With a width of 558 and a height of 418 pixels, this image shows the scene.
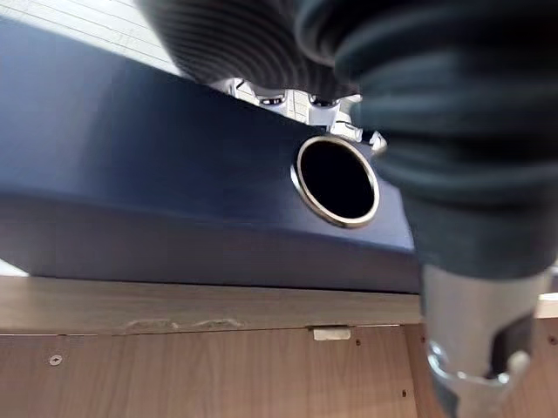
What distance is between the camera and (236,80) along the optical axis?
110 mm

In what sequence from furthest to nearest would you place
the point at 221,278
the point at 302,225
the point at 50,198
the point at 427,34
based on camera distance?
the point at 221,278, the point at 302,225, the point at 50,198, the point at 427,34

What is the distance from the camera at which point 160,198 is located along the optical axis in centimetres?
7.5

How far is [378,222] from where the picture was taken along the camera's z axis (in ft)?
0.36

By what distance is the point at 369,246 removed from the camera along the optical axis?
0.10 meters

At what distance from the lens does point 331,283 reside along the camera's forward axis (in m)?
0.14

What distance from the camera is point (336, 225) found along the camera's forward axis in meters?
0.10

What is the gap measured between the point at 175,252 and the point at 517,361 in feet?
0.33

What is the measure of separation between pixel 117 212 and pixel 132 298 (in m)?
0.06

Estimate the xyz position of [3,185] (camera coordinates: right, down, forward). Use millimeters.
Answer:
(-64, -9, 62)

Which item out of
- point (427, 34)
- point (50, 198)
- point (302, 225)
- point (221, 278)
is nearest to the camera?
point (427, 34)

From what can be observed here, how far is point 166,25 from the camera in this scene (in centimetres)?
8.3

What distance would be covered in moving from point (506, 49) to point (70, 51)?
0.11 metres

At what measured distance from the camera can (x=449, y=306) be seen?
0.06 meters

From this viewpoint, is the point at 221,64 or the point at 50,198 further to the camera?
the point at 221,64

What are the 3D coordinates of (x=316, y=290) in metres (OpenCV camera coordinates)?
(0.017, 0.037, 0.152)

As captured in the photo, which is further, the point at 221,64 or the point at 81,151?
the point at 221,64

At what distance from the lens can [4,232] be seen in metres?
0.08

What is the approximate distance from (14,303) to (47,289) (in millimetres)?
10

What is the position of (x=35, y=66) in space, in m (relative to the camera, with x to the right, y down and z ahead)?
(-0.070, -0.045, 0.076)

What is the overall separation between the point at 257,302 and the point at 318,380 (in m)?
0.26

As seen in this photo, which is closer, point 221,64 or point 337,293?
point 221,64

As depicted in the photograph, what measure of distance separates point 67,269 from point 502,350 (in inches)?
5.43
